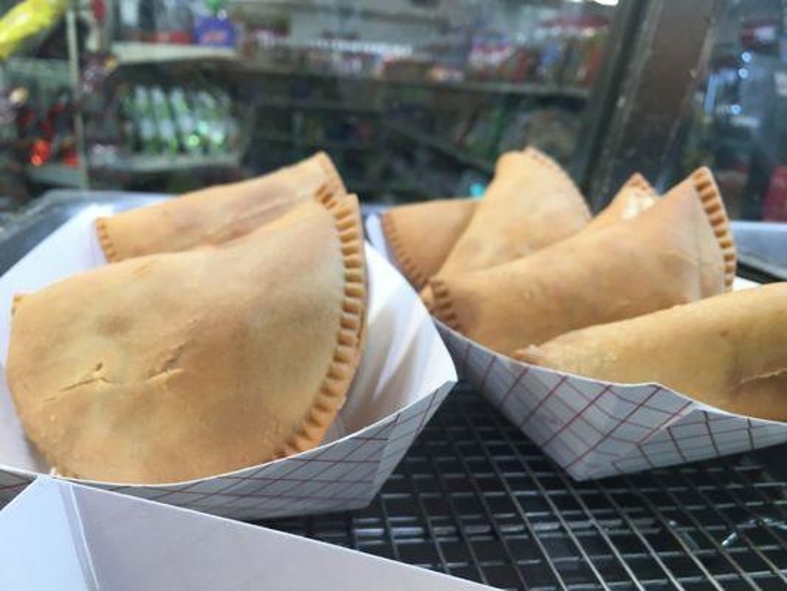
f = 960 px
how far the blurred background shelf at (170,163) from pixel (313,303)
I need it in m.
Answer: 2.09 m.
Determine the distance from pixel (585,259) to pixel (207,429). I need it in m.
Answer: 0.58 m.
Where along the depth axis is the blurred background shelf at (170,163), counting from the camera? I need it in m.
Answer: 3.19 m.
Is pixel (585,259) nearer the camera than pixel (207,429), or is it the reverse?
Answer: Pixel (207,429).
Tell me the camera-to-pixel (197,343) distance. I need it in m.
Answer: 1.20 m.
